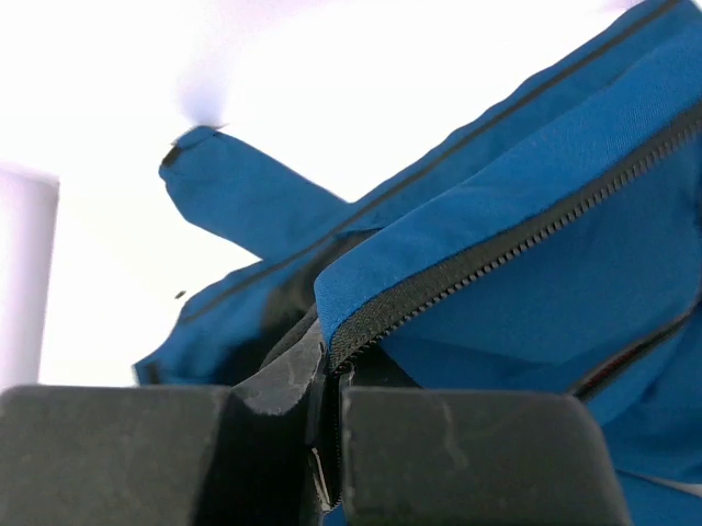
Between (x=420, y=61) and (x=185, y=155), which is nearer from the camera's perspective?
(x=420, y=61)

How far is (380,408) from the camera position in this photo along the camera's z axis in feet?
0.108

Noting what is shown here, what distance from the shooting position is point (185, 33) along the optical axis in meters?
0.440

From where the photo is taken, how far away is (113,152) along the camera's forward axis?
0.683 meters

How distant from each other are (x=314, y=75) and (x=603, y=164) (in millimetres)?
448

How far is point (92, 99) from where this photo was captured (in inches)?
21.38

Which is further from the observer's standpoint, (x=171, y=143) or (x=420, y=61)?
(x=171, y=143)

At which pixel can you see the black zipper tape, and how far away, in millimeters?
[516,247], 111 millimeters

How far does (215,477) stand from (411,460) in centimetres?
1.5

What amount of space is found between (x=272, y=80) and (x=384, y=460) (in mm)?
553

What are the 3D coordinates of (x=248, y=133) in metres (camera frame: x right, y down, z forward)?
(-0.154, -0.176, 0.595)

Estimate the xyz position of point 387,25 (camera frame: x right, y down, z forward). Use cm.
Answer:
(2.9, -24.2, 44.1)

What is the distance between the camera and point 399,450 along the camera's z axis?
0.031m

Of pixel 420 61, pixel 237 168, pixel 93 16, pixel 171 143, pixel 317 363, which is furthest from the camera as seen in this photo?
pixel 171 143

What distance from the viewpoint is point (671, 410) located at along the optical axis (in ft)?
0.919

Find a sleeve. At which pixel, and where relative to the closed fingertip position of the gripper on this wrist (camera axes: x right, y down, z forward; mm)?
[241,192], offset (-148, -107, 410)

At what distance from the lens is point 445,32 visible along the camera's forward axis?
45.4cm

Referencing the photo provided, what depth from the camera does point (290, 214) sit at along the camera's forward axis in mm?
519

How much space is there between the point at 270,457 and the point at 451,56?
523mm
